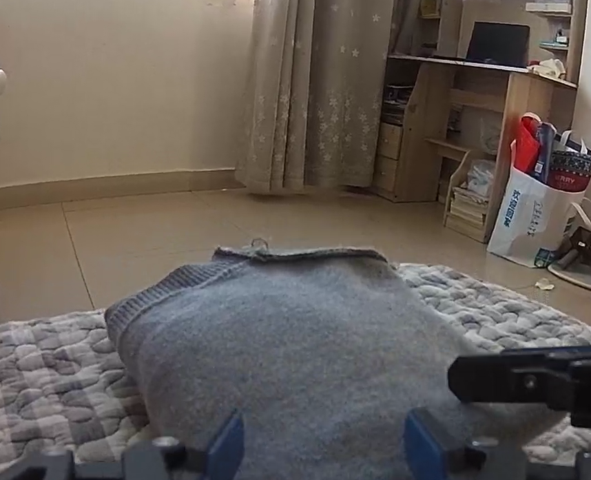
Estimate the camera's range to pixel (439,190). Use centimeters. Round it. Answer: 250 cm
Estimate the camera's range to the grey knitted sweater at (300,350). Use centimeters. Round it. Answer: 21 cm
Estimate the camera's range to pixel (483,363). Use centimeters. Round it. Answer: 17 cm
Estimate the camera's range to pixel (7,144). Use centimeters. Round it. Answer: 186 cm
